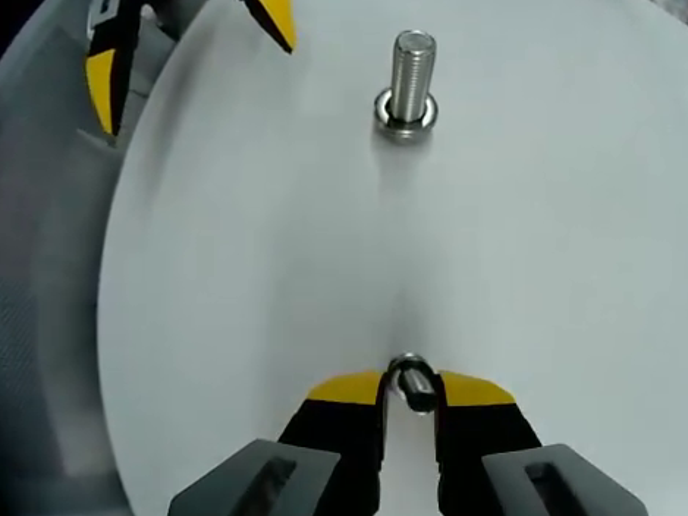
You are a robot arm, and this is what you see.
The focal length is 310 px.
Q: From this vantage point, how far off is point x=329, y=21? Measure in cm. Answer in JSON.
A: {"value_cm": 20}
Q: Which is the more faraway one, point x=612, y=18 or the large bolt @ x=412, y=69? Answer in JSON.
A: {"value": "point x=612, y=18"}
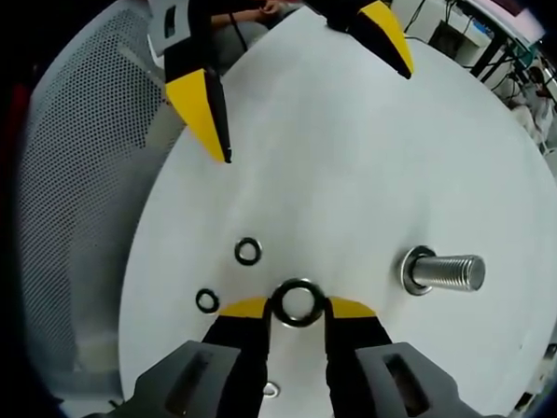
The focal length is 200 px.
Q: From this vantage point, how far off is the large bolt @ x=441, y=271? Measure in cm. Answer in JSON.
A: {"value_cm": 8}
Q: Which is the more faraway one, point x=320, y=121 or the large washer @ x=297, y=304? Answer in JSON.
A: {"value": "point x=320, y=121"}
